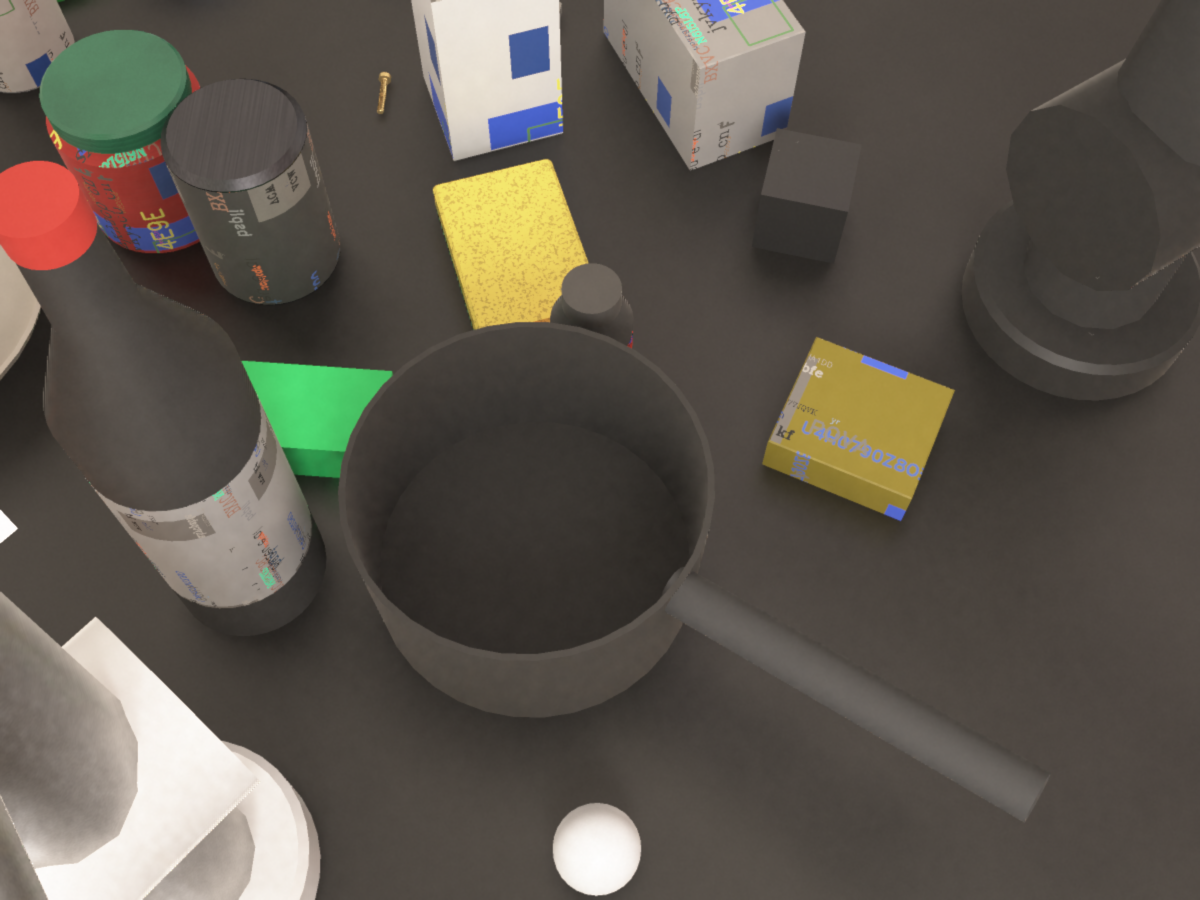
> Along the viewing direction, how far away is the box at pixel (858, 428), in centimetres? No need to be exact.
69
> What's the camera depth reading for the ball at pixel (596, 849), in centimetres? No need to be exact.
58
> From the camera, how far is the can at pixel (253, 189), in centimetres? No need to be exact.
66
